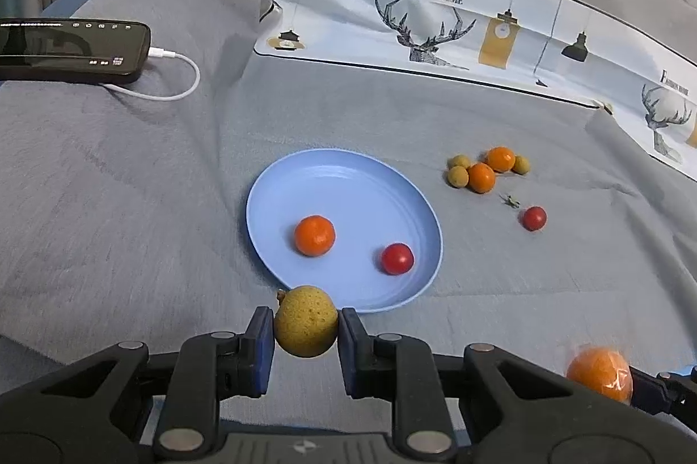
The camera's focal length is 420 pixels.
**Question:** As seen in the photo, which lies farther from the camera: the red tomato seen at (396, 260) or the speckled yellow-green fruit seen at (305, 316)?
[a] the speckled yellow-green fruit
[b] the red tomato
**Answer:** [b] the red tomato

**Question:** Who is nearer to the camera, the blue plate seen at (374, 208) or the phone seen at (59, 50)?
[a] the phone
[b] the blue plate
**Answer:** [a] the phone

